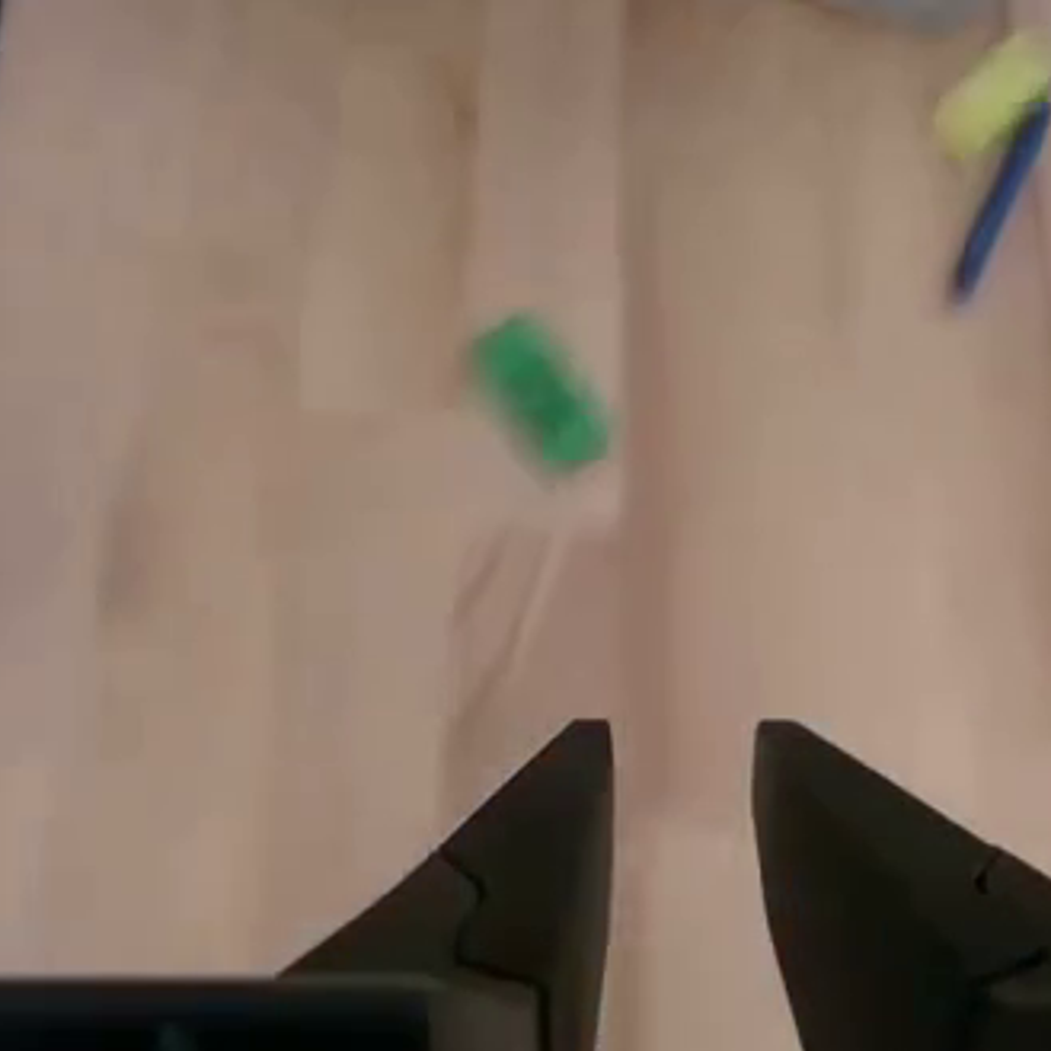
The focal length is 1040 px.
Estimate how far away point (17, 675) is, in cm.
26.0
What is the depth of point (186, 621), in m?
0.27
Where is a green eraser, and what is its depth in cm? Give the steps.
Location: (538, 394)
Endpoints: (494, 326), (589, 462)
Size in pixels = √((589 − 494)² + (462 − 326)²) = 166 px
Actual size ≈ 4.9 cm
Depth = focal length × actual size / size in pixels = 1040 × 4.9 / 166 = 30.7 cm
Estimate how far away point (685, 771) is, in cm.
26.9
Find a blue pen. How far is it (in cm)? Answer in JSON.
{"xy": [1030, 138], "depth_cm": 33.8}
